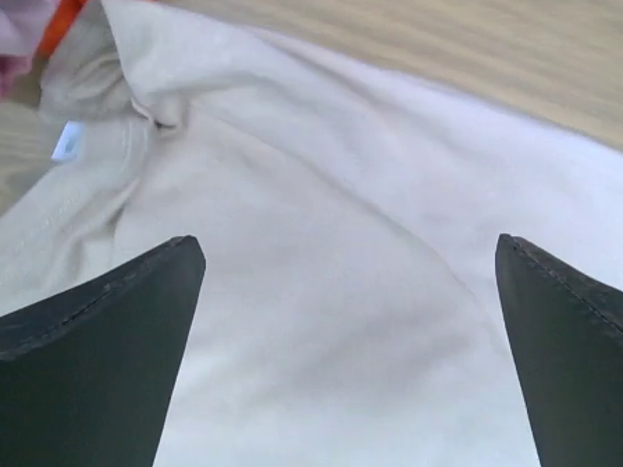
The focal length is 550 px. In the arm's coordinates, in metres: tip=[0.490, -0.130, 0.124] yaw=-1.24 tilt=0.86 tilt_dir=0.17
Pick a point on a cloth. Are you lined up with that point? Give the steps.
Cloth: at (348, 191)
Going straight down, the gripper lands at: (313, 212)
Error right in the image ~ 0.017 m
Error up in the image ~ 0.010 m
Image right, in the arm's axes = (cos(yaw), sin(yaw)) = (cos(-1.24), sin(-1.24)) = (0.325, -0.946)
Image up, in the arm's axes = (-sin(yaw), cos(yaw)) = (0.946, 0.325)
Move = error right * image right + error up * image up = 0.017 * (0.325, -0.946) + 0.010 * (0.946, 0.325) = (0.015, -0.013) m
Target = tip + move = (0.490, -0.130) + (0.015, -0.013) = (0.505, -0.143) m
Distance to move = sqrt(0.015**2 + (-0.013)**2) = 0.01985 m
Lined up (within 0.02 m)? 0.01985 < 0.02, so yes
